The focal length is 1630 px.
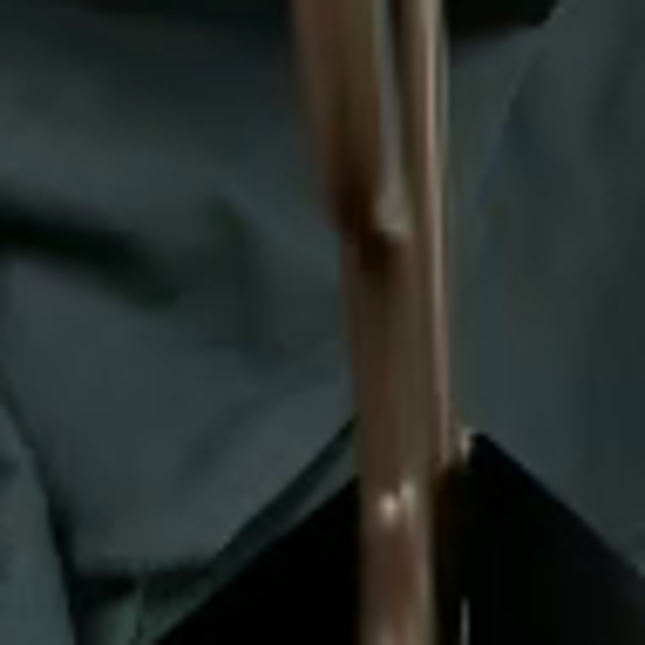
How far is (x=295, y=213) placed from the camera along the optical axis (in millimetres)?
318

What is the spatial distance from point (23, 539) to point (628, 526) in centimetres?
12.1

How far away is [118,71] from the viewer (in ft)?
1.039

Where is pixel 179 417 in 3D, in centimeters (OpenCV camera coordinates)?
(-2.7, 1.8, 30.9)

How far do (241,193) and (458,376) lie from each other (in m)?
0.057

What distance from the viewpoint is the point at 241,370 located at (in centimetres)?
31.3

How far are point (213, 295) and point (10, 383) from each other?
0.136ft

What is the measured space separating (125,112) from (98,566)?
0.283ft

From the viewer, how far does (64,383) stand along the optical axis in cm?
30.6

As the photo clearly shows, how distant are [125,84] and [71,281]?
0.040 metres

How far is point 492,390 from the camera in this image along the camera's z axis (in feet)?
1.072

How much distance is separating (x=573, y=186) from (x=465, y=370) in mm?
48

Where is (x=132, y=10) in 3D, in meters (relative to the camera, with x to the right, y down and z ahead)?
(-0.037, -0.061, 0.320)

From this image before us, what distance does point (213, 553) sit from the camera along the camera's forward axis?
302mm

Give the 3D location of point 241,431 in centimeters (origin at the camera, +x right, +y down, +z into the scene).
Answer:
(-1.5, 2.0, 31.0)

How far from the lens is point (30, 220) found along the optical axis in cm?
30.6

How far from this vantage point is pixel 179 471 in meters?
0.306

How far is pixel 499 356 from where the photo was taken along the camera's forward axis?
12.95 inches
